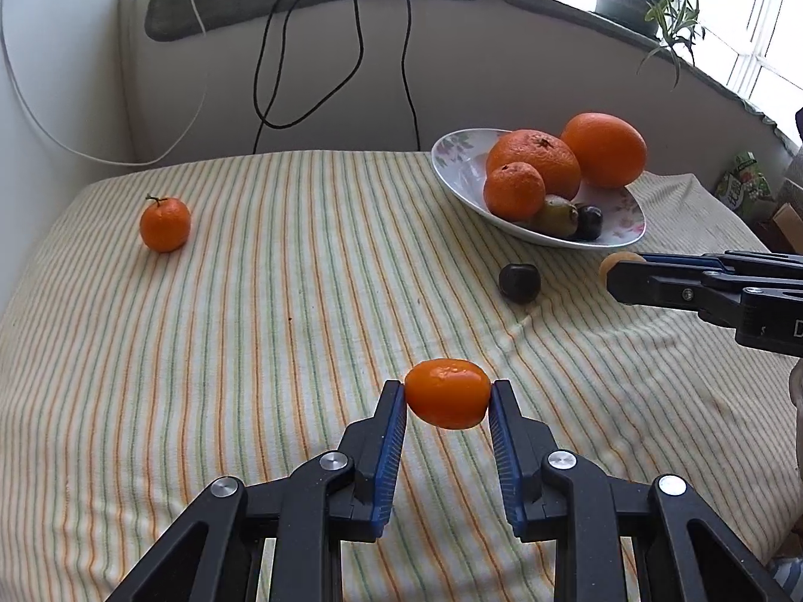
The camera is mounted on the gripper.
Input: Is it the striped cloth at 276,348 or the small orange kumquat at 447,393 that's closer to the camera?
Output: the small orange kumquat
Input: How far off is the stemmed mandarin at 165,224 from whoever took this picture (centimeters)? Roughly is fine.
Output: approximately 18cm
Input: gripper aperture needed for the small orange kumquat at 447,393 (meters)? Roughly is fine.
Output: approximately 0.03m
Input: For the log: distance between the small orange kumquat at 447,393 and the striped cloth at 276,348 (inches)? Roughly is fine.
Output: approximately 4in
